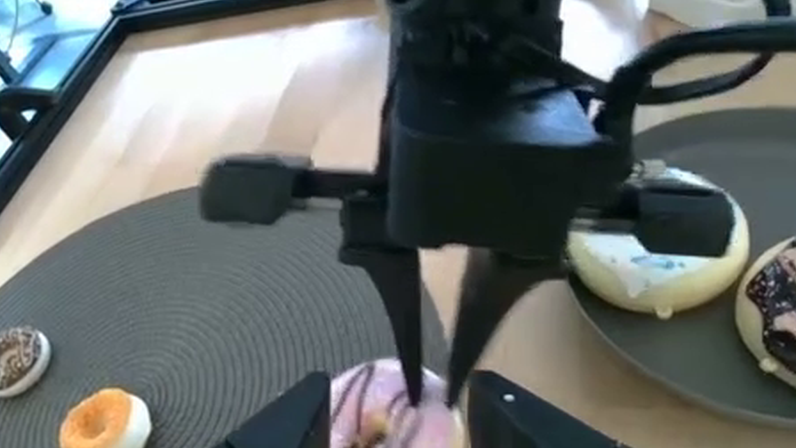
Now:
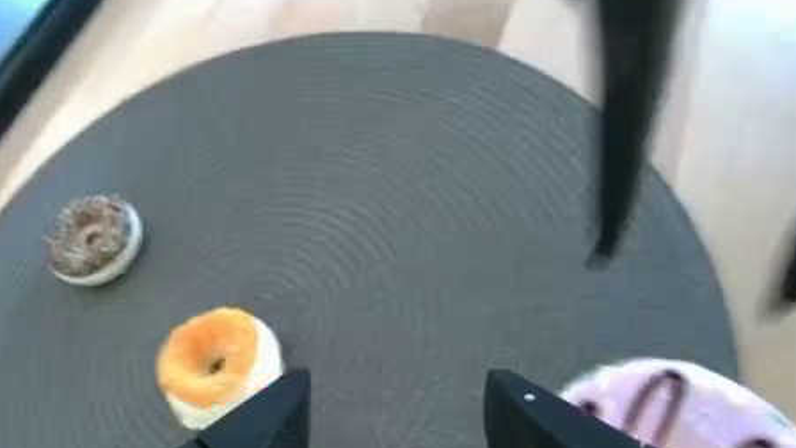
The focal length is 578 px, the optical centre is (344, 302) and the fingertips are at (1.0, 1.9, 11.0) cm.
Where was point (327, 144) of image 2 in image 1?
[186, 268]
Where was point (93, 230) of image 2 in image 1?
[11, 353]
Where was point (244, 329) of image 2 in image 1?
[120, 401]
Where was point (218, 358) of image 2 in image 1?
[101, 424]
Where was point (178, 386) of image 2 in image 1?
out of view
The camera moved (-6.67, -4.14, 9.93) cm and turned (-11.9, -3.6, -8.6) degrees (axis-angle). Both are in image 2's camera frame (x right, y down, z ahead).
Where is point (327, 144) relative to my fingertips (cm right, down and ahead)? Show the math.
Match in image 1: (186, 268)
Lens distortion: small
Without the rotation = (186, 268) rotated by (11.9, 3.6, 8.6) degrees = (235, 125)
Disparity in x = 235 - 327 = -92 px
Pixels from centre = 235 - 344 = -109 px
Depth = (focal length · move right - pixels from centre · move ahead) / disparity = (578 · (-6.67) - (-109) · 9.93) / (-92) = (-3855.26 - (-1082.37)) / (-92) = -2772.89 / (-92) = 30.1 cm
Right of the camera = (x - centre x) · depth / focal length = (327 - 344) · 30.1 / 578 = -0.9 cm
Down from the camera = (y - centre y) · depth / focal length = (144 - 302) · 30.1 / 578 = -8.2 cm
Offset = (right, down, depth) - fingertips = (-0.9, -8.2, 30.1) - (1.0, 1.9, 11.0) = (-1.9, -10.1, 19.1) cm
Between the fingers? no
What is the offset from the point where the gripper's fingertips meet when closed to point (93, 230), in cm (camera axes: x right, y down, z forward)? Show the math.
Match in image 1: (11, 353)
Lens distortion: small
Without the rotation = (11, 353) rotated by (11.9, 3.6, 8.6) degrees = (59, 186)
Disparity in y = 186 - 230 = -44 px
Pixels from centre = 186 - 302 = -116 px
Depth = (focal length · move down - pixels from centre · move ahead) / disparity = (578 · (-4.14) - (-116) · 9.93) / (-44) = (-2392.92 - (-1151.88)) / (-44) = -1241.04 / (-44) = 28.2 cm
Right of the camera = (x - centre x) · depth / focal length = (93 - 344) · 28.2 / 578 = -12.2 cm
Down from the camera = (y - centre y) · depth / focal length = (230 - 302) · 28.2 / 578 = -3.5 cm
Offset = (right, down, depth) - fingertips = (-12.2, -3.5, 28.2) - (1.0, 1.9, 11.0) = (-13.2, -5.4, 17.2) cm
Between the fingers? no
